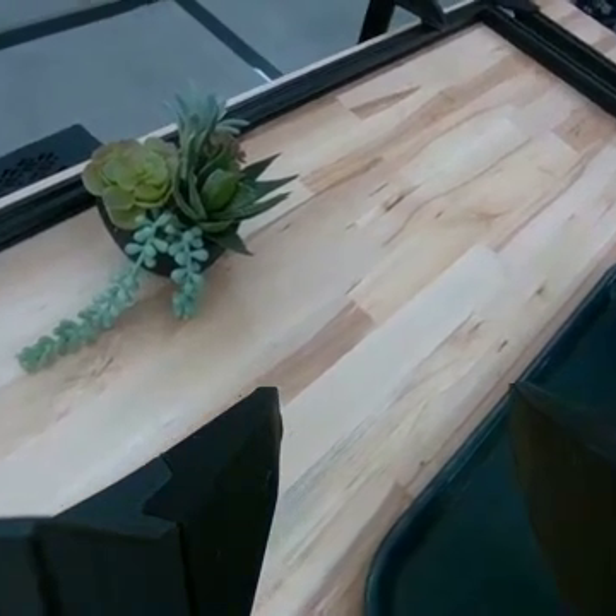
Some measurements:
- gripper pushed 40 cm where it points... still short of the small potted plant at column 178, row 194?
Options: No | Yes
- No
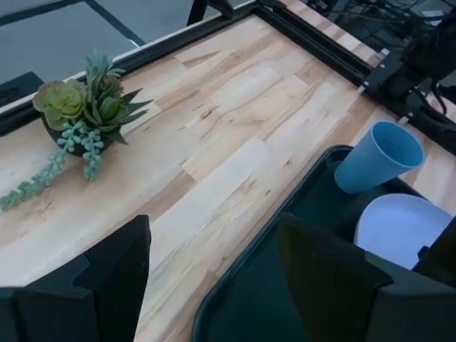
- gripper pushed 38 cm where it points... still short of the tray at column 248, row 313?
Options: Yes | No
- No
